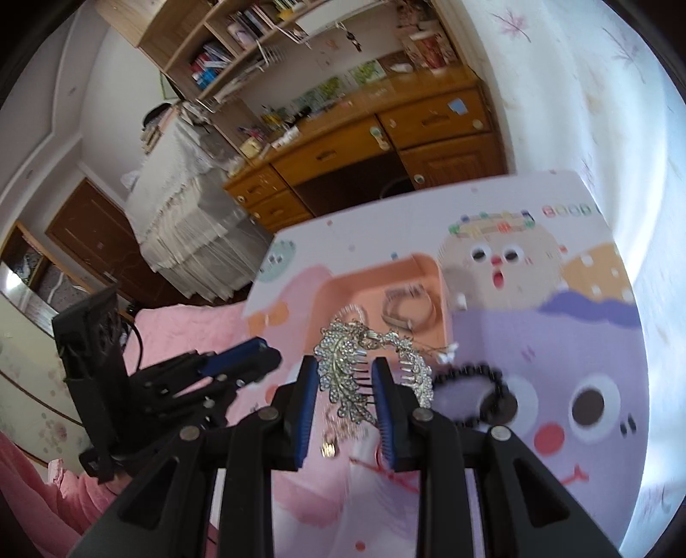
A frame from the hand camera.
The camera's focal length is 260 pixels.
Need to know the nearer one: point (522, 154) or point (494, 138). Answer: point (522, 154)
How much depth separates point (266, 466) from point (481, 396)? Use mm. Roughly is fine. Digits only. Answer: 165
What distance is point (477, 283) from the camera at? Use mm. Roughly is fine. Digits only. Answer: 294
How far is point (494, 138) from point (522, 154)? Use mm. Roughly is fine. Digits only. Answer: 361
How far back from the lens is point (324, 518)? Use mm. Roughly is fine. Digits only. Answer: 228
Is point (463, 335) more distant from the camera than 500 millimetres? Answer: no
